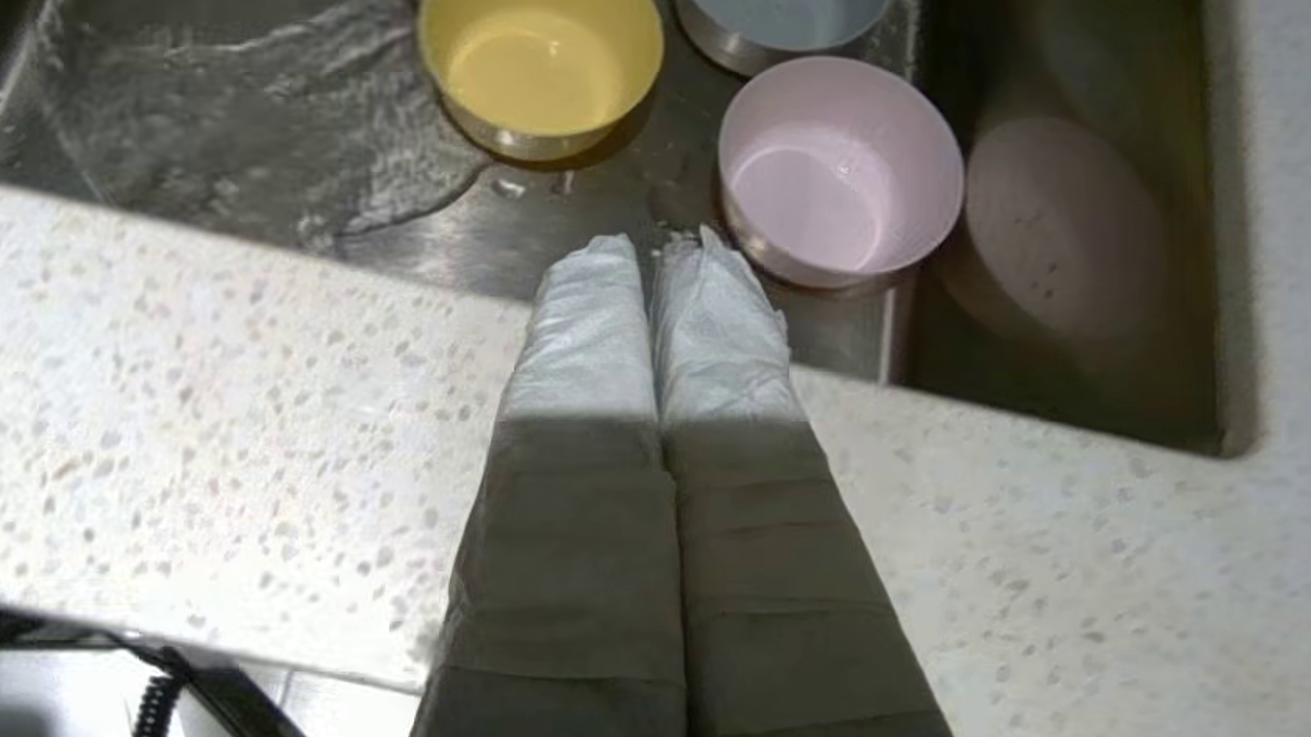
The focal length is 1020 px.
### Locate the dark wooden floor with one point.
There isn't a dark wooden floor in this view.

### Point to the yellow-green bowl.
<541, 42>

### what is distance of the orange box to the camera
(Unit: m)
I don't see the orange box anywhere in the frame.

